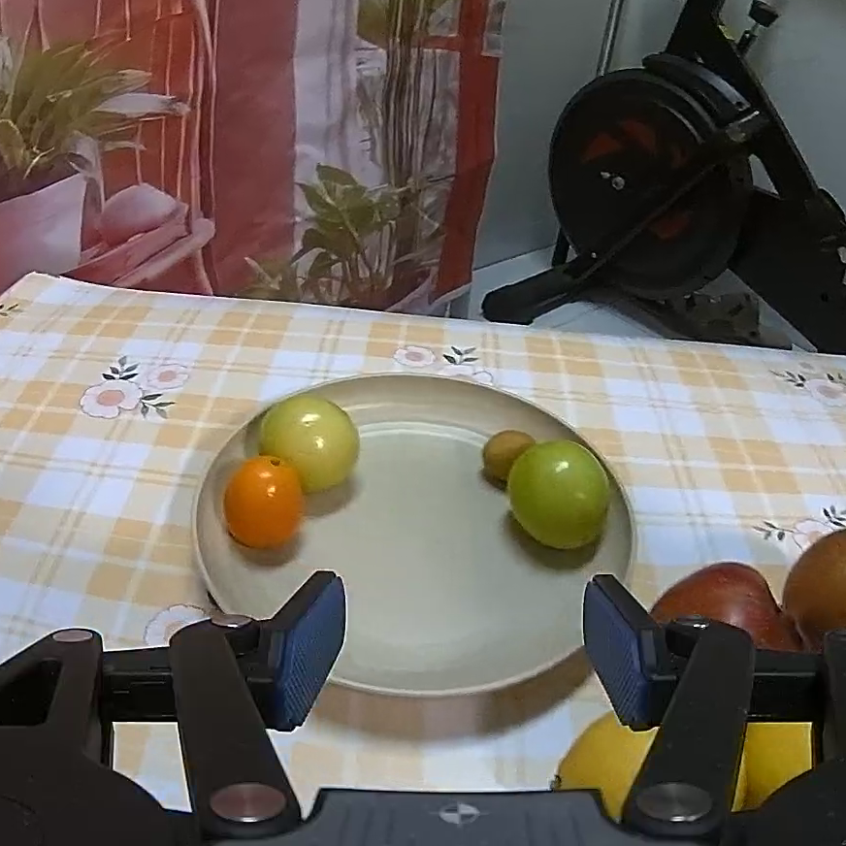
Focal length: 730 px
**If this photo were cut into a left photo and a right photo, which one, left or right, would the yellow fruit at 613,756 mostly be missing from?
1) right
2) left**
2

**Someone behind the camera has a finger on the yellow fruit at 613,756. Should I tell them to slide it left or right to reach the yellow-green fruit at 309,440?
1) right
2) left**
2

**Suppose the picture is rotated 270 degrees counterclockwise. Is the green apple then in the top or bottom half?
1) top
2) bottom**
2

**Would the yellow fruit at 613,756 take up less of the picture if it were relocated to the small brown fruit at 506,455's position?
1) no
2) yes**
2

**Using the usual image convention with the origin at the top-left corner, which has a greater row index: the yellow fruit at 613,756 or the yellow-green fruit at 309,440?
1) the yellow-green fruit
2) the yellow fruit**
2

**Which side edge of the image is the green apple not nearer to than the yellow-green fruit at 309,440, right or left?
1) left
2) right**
1

